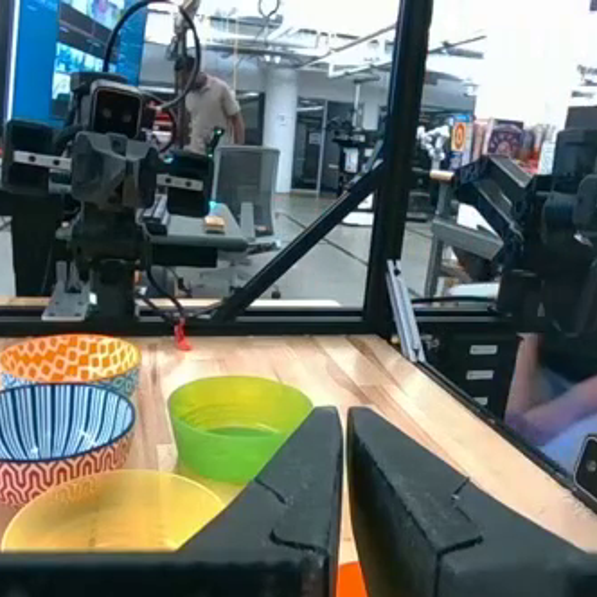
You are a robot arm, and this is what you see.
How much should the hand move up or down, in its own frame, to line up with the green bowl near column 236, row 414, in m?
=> down 0.19
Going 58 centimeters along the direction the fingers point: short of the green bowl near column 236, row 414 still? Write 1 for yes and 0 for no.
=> 0
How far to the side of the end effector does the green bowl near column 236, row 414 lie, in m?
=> left 0.06
